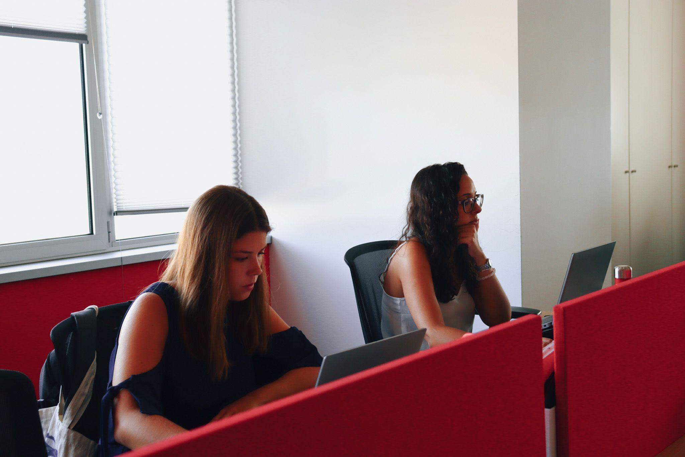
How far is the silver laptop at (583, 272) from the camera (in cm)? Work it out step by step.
Endpoints: (615, 241), (558, 303)
Physical size ≈ 27.6 cm
Apparent size = √((615 - 558)² + (303 - 241)²) = 84 px
Focal length ≈ 540 px
Distance = focal length × physical size / apparent size = 540 × 27.6 / 84 = 177.4 cm
